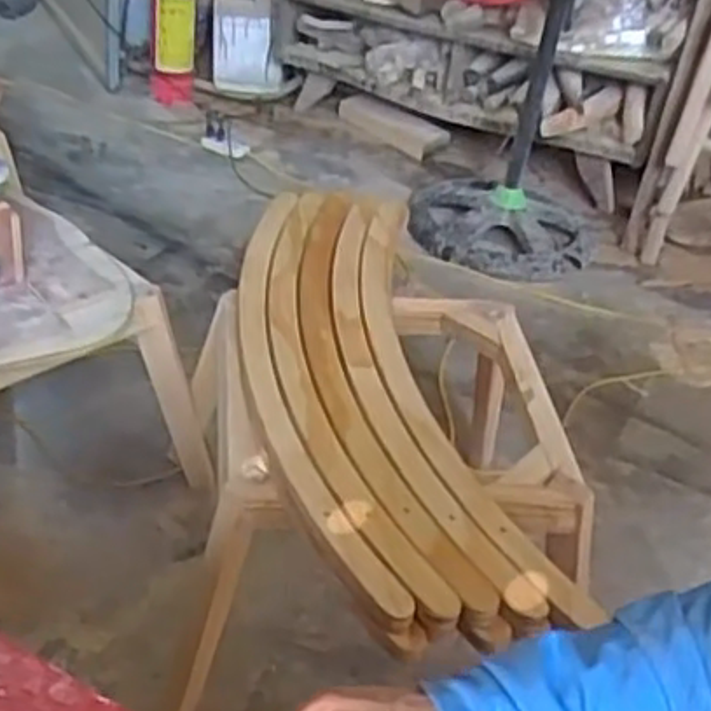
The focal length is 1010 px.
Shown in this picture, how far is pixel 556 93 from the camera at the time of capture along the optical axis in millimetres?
2705

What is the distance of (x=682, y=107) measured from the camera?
8.524 ft

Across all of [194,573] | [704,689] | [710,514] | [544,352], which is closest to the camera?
[704,689]

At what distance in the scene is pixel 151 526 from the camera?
5.461 feet

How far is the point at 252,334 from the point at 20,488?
1.771 feet

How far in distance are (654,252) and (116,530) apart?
1.68 meters

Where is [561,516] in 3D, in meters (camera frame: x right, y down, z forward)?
(0.254, 0.199, 1.258)

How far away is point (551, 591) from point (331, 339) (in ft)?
1.59

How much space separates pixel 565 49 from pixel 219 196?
3.272ft

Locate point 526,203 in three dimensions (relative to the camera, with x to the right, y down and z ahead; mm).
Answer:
(448, -397, 2718)

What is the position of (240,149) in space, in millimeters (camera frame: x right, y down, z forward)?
(-328, -582, 2890)

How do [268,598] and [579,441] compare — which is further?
[579,441]

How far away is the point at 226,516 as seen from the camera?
1.20 metres

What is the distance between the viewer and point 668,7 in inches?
104.43

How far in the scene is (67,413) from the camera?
6.105ft

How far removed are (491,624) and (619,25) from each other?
6.916ft

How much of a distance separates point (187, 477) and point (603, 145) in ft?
5.35

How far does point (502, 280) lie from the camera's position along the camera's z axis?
252.2cm

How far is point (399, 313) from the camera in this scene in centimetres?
161.0

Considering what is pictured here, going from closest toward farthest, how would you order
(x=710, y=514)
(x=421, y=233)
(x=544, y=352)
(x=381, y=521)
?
(x=381, y=521), (x=710, y=514), (x=544, y=352), (x=421, y=233)

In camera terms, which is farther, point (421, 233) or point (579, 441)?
point (421, 233)

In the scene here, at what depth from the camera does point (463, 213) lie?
2.64m

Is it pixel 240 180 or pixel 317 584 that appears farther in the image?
pixel 240 180
